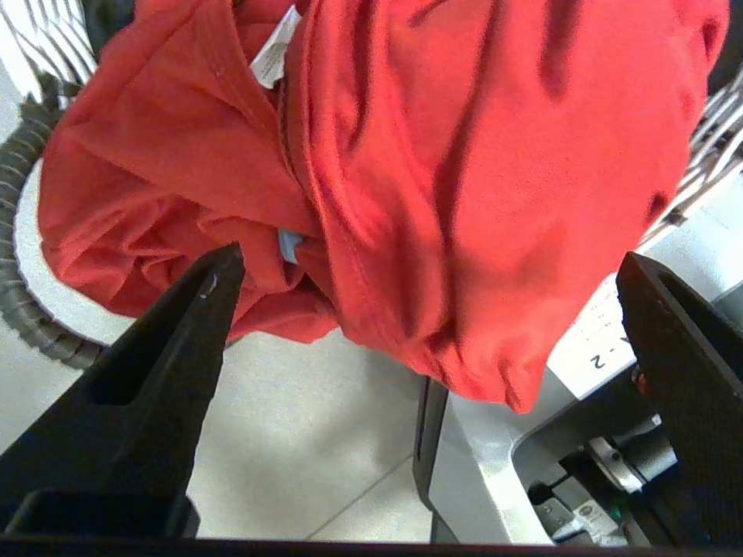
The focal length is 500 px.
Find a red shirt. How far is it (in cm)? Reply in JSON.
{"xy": [433, 170], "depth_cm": 16.3}
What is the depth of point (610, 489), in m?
0.521
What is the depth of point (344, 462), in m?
0.738
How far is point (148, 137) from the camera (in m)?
0.173
